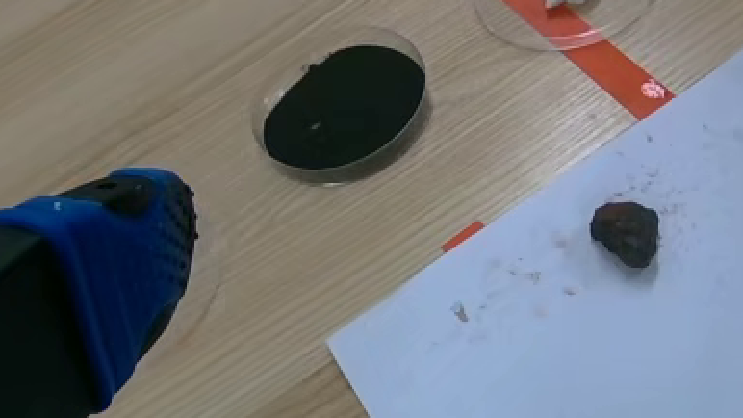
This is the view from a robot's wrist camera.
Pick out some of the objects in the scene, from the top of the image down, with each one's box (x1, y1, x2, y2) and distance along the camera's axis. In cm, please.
petri dish: [252, 25, 429, 185]; 36.4 cm
dark rock: [591, 202, 658, 268]; 28.1 cm

